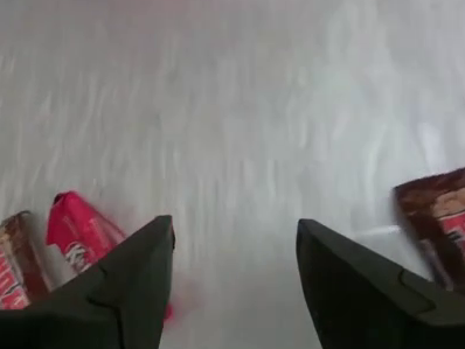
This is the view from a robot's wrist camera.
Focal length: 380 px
To bring the brown bar at pixel (4, 272) to the horizontal middle of the image, push it to the right.
To be horizontally centred in the photo, the red bar at pixel (87, 241) would need to move right.
